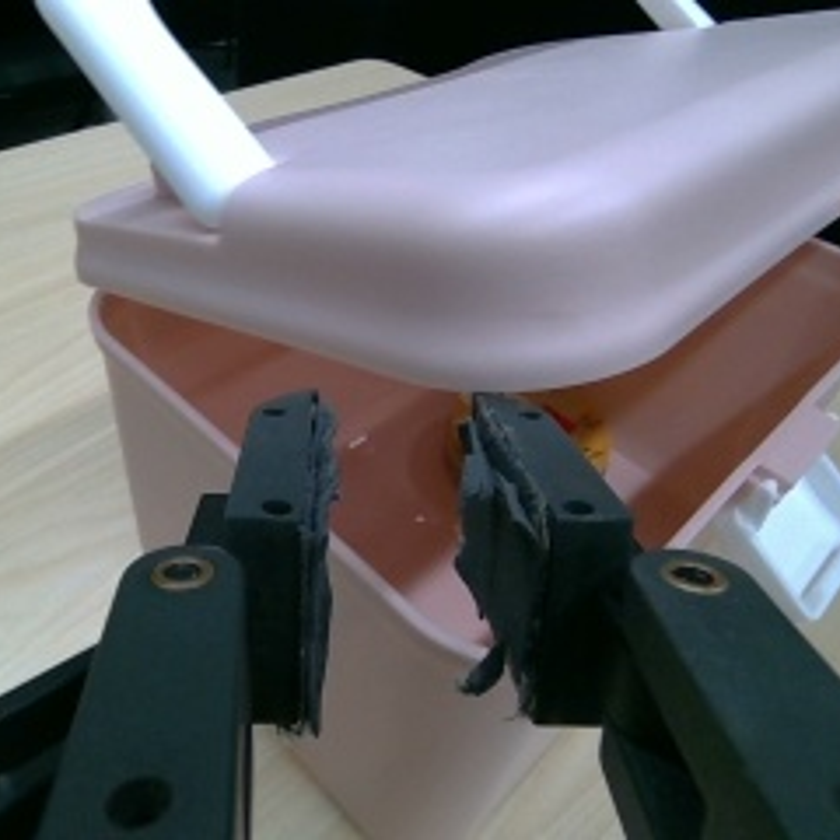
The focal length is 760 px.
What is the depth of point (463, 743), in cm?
16.0
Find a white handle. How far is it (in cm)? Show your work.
Position in the image: (204, 152)
Endpoints: (123, 117), (192, 62)
Apparent size = √((192 − 123)² + (117 − 62)²) = 88 px
Real size ≈ 1.8 cm
Distance from the camera = focal length × real size / apparent size = 760 × 1.8 / 88 = 15.5 cm
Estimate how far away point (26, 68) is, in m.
1.23
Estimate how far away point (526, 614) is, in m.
0.08
